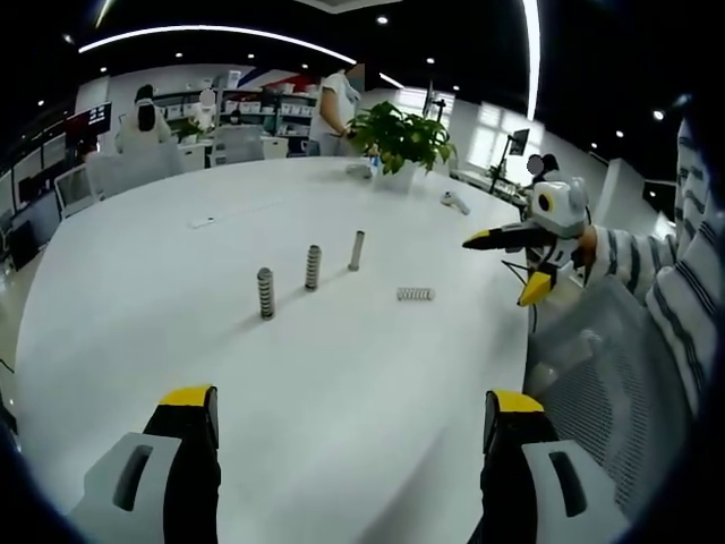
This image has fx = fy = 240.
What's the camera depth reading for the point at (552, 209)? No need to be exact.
0.22 m
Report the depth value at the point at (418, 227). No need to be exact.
0.55 m
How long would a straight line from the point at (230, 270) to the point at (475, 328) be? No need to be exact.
0.34 m
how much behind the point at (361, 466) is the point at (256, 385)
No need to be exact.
0.04 m
